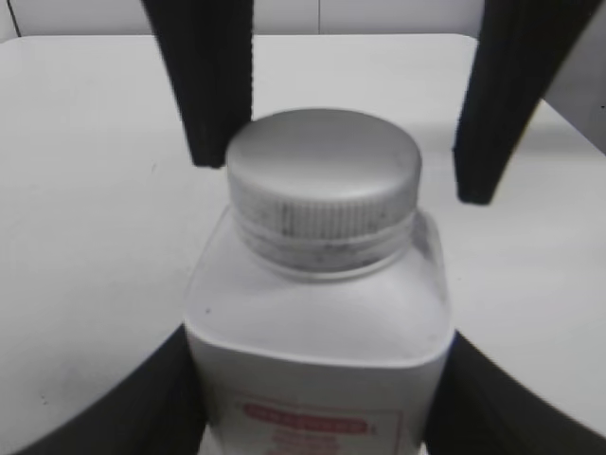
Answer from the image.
Right now, the bottle at (316, 322) is 1.6 inches from the gripper tips.
